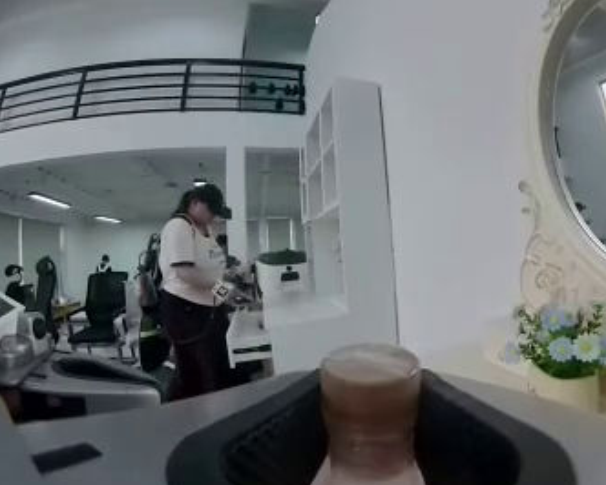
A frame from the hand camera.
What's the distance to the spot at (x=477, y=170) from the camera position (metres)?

0.672m.

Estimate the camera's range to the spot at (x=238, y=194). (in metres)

3.267m.

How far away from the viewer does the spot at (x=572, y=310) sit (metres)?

0.265m.

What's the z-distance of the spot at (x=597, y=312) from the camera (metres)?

0.244m.

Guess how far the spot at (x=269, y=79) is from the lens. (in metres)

3.636m.

